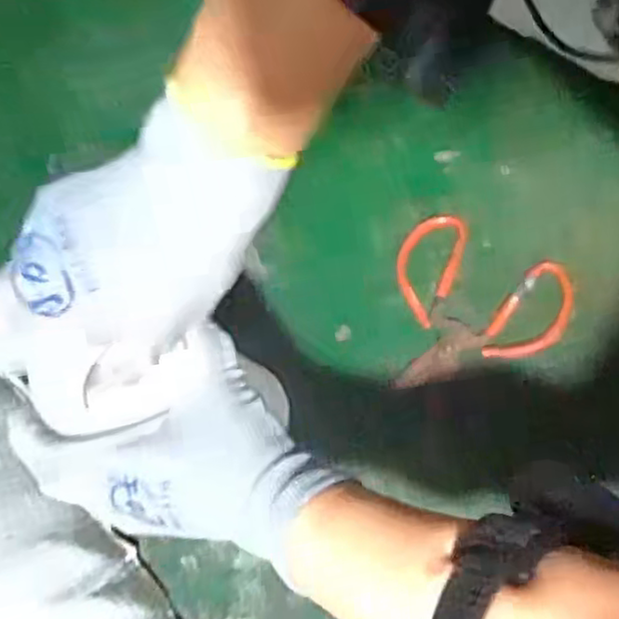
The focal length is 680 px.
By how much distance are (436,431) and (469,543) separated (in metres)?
0.27

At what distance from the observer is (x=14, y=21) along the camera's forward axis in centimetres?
90.2

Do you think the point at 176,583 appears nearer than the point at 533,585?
No

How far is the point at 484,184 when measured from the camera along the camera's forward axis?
0.57m

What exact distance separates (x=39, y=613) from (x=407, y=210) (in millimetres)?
375

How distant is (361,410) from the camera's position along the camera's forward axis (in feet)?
1.79

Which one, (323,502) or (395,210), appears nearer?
(323,502)

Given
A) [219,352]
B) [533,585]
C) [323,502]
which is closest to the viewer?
[533,585]

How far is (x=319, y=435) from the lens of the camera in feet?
1.76

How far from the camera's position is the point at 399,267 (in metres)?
0.56

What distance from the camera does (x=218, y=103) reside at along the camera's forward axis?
0.901 ft

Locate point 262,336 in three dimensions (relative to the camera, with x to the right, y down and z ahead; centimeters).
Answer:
(-3.1, 2.2, 55.8)

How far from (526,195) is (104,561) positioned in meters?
0.42

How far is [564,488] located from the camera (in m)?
0.48

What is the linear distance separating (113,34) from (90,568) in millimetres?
665

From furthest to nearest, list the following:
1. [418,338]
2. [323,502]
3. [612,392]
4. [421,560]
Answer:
[418,338] > [612,392] > [323,502] > [421,560]

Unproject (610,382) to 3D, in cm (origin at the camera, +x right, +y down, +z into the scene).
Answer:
(24.2, 5.9, 50.6)

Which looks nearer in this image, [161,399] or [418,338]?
[161,399]

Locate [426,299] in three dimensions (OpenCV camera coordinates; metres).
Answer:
(0.100, -0.008, 0.551)

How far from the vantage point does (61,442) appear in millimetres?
374

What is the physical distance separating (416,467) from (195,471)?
8.84 inches

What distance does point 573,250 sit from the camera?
53.1 centimetres
